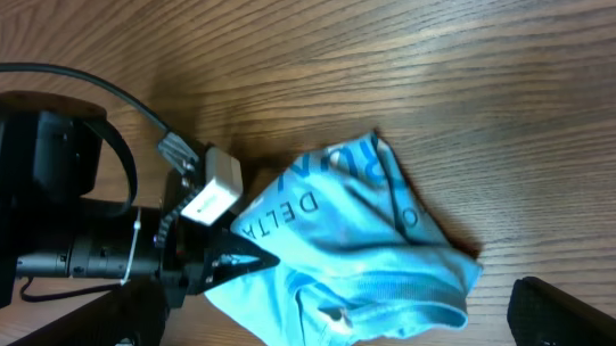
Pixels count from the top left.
How far is the fabric seen at (371,280) in front of your fingers, counting only the gripper's forward direction? -> About 0.145 m.
In which direction and by how much should the end effector translate sideways to align with the fabric seen at (371,280)? -> Close to 0.025 m right.
